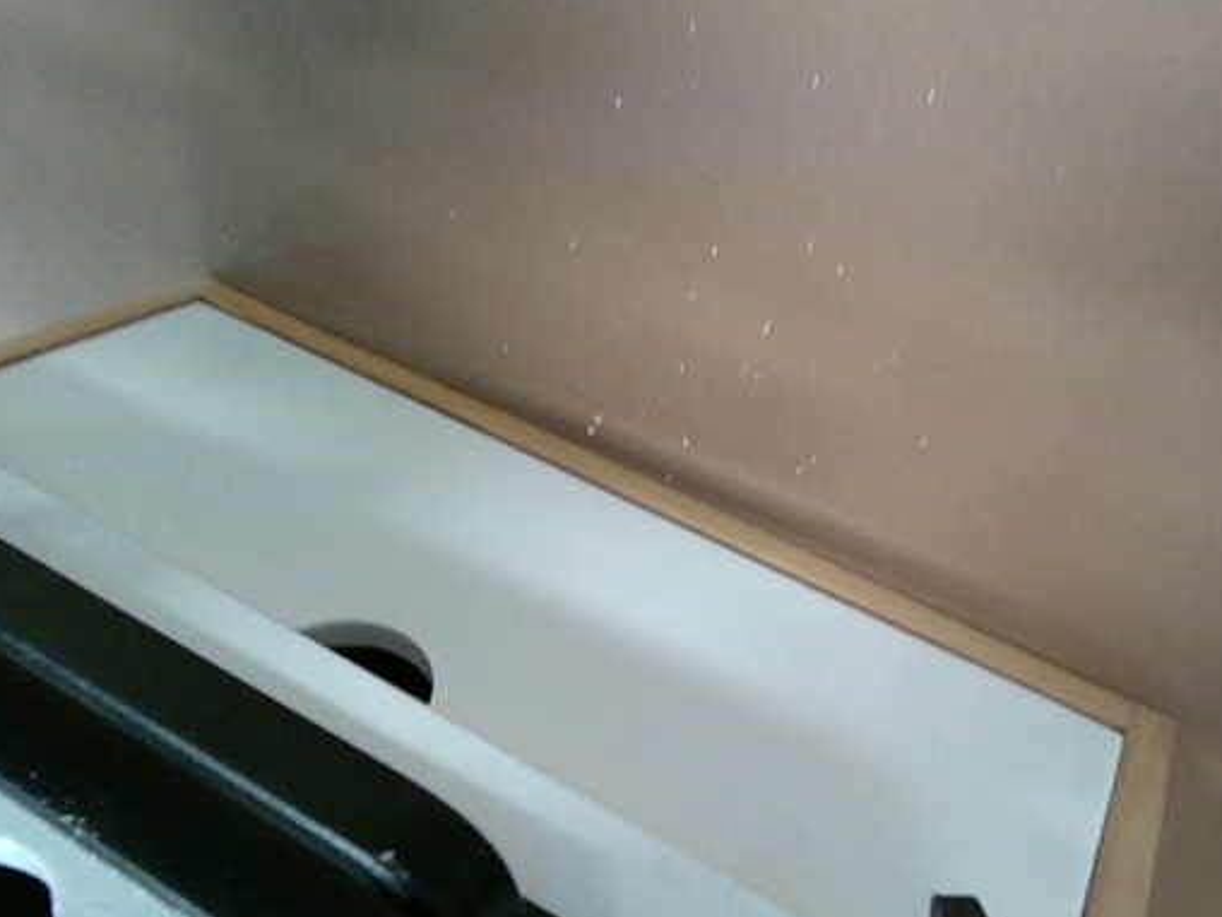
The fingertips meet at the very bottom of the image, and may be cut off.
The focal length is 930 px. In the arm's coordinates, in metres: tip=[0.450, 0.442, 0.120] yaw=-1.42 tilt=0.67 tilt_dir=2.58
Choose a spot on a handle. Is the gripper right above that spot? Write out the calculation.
Handle: at (239, 814)
Going straight down, the gripper lands at: (664, 913)
Offset right in the image ≈ -0.063 m
Offset up in the image ≈ 0.023 m
Image right, in the arm's axes = (cos(yaw), sin(yaw)) = (cos(-1.42), sin(-1.42)) = (0.150, -0.989)
Image up, in the arm's axes = (-sin(yaw), cos(yaw)) = (0.989, 0.150)
Move = offset right * image right + offset up * image up = -0.063 * (0.150, -0.989) + 0.023 * (0.989, 0.150) = (0.013, 0.066) m
Goal = tip + move = (0.450, 0.442) + (0.013, 0.066) = (0.463, 0.508) m
Distance to move = sqrt(0.013^2 + 0.066^2) = 0.067 m
Lined up (within 0.02 m)? 0.067 >= 0.02, so no
